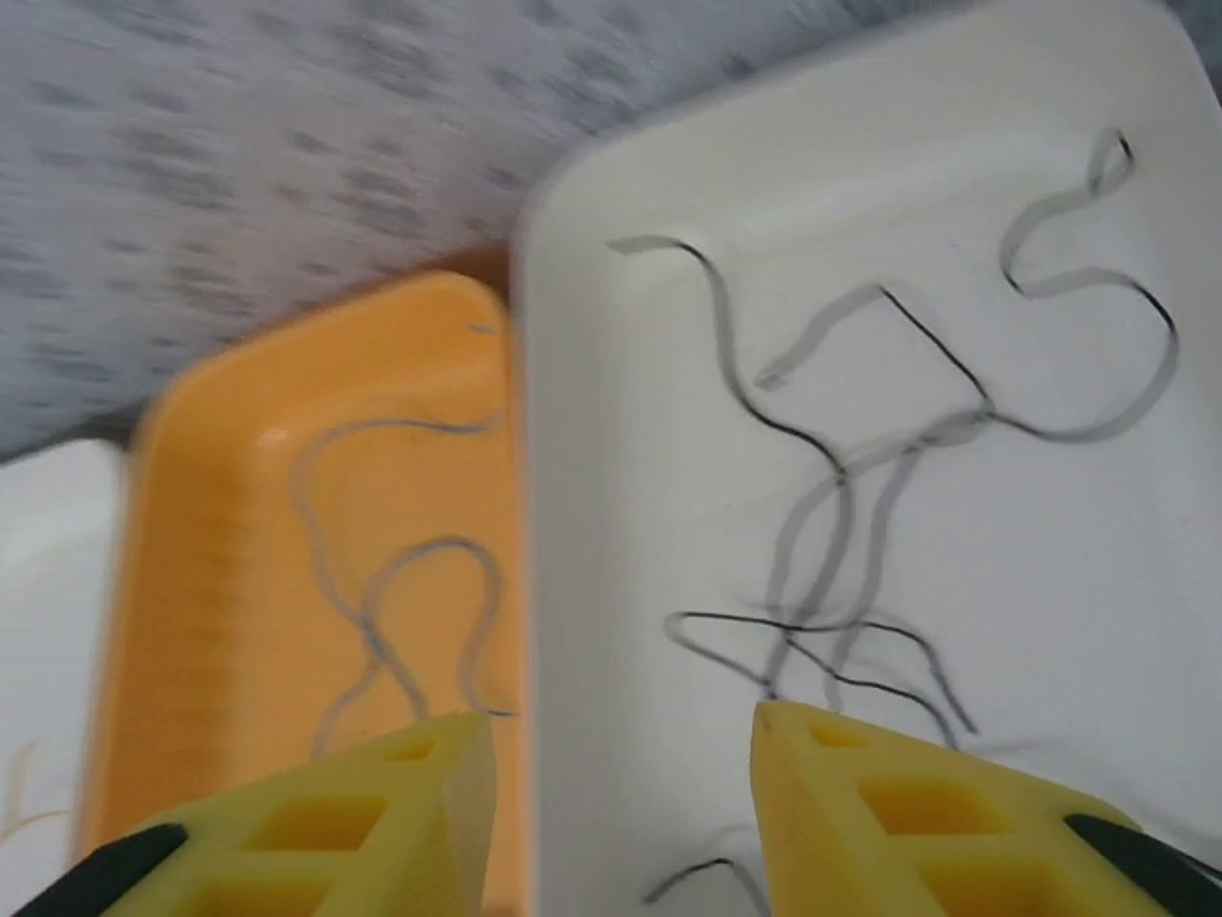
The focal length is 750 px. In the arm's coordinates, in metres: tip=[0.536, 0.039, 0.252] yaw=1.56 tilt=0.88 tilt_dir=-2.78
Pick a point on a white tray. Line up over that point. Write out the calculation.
White tray: at (1058, 572)
Going straight down, the gripper lands at: (866, 735)
Error right in the picture ≈ 0.078 m
Error up in the picture ≈ 0.056 m
Picture right, in the arm's axes = (cos(yaw), sin(yaw)) = (cos(1.56), sin(1.56)) = (0.011, 1.000)
Picture up, in the arm's axes = (-sin(yaw), cos(yaw)) = (-1.000, 0.011)
Move = error right * picture right + error up * picture up = 0.078 * (0.011, 1.000) + 0.056 * (-1.000, 0.011) = (-0.055, 0.079) m
Target = tip + move = (0.536, 0.039) + (-0.055, 0.079) = (0.481, 0.118) m
Length of the move = sqrt((-0.055)^2 + 0.079^2) = 0.096 m
Lined up before the move (within 0.02 m)? 0.096 >= 0.02, so no
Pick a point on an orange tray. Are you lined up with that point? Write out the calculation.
Orange tray: at (231, 658)
Going straight down, the gripper lands at: (866, 735)
Error right in the picture ≈ -0.341 m
Error up in the picture ≈ 0.048 m
Picture right, in the arm's axes = (cos(yaw), sin(yaw)) = (cos(1.56), sin(1.56)) = (0.011, 1.000)
Picture up, in the arm's axes = (-sin(yaw), cos(yaw)) = (-1.000, 0.011)
Move = error right * picture right + error up * picture up = -0.341 * (0.011, 1.000) + 0.048 * (-1.000, 0.011) = (-0.052, -0.340) m
Target = tip + move = (0.536, 0.039) + (-0.052, -0.340) = (0.484, -0.301) m
Length of the move = sqrt((-0.052)^2 + (-0.340)^2) = 0.344 m
Lined up (within 0.02 m)? 0.344 >= 0.02, so no
